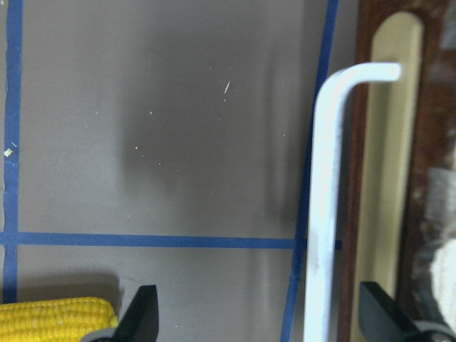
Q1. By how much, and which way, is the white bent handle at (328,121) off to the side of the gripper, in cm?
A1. right: 2.9

